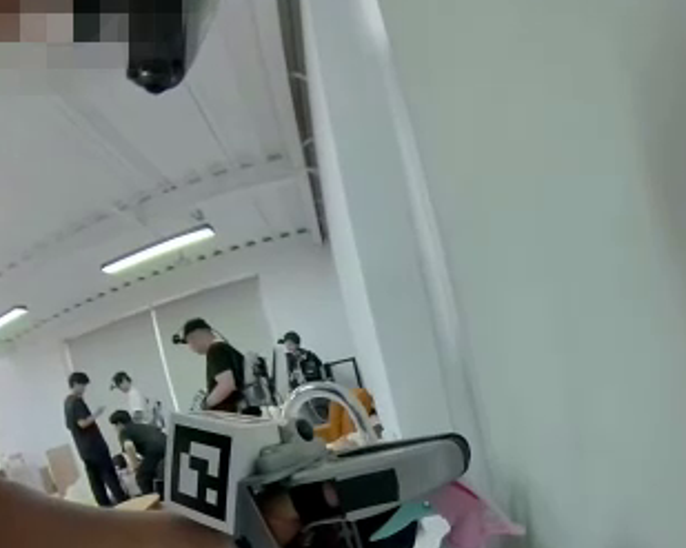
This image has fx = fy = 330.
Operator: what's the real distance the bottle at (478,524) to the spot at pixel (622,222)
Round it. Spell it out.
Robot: twenty-eight centimetres
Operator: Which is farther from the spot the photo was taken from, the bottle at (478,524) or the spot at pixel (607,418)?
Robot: the spot at pixel (607,418)
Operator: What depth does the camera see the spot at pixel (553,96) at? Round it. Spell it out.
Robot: thirty-one centimetres
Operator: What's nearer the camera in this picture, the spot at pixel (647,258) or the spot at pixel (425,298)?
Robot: the spot at pixel (647,258)
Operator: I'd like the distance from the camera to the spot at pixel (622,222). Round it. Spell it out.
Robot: twenty-four centimetres
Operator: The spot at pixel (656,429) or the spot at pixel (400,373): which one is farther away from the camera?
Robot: the spot at pixel (400,373)
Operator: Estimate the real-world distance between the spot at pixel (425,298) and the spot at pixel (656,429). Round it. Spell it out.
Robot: fifty-six centimetres
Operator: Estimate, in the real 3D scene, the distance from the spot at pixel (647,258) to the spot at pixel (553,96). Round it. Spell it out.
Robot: twenty centimetres
